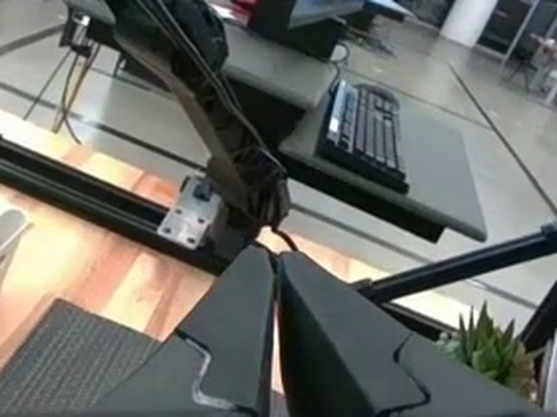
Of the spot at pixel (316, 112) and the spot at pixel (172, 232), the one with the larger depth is the spot at pixel (316, 112).
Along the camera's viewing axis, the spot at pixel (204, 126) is fifty-eight centimetres out.
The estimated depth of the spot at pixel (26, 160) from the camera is seventy-eight centimetres.
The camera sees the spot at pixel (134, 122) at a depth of three hundred fifteen centimetres.
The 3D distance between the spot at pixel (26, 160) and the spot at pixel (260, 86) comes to thirty-nine centimetres.
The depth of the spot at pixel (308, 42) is one hundred twenty-seven centimetres.
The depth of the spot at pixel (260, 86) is one hundred one centimetres.
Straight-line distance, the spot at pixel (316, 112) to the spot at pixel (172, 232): fifty centimetres.
